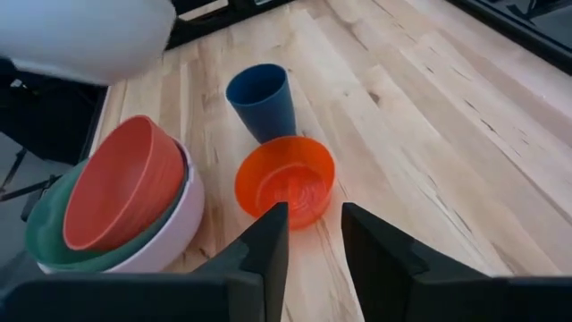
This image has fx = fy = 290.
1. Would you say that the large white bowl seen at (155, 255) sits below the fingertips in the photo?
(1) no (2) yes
(2) yes
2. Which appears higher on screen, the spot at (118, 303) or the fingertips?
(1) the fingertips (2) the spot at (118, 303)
(1) the fingertips
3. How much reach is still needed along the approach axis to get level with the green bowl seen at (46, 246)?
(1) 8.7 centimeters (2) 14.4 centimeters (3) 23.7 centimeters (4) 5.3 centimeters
(2) 14.4 centimeters
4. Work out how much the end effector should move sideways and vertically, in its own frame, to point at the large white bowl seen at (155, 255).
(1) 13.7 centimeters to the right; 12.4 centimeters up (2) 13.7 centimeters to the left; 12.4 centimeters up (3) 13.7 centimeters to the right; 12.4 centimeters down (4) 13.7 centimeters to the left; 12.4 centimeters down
(4) 13.7 centimeters to the left; 12.4 centimeters down
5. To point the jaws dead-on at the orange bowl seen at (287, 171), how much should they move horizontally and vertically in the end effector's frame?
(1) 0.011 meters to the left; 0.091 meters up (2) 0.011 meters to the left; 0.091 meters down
(2) 0.011 meters to the left; 0.091 meters down
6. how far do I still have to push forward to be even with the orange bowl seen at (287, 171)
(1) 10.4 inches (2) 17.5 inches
(1) 10.4 inches
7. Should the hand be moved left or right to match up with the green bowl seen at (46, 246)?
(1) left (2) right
(1) left
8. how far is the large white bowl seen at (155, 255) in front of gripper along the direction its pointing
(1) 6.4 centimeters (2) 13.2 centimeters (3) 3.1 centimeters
(2) 13.2 centimeters
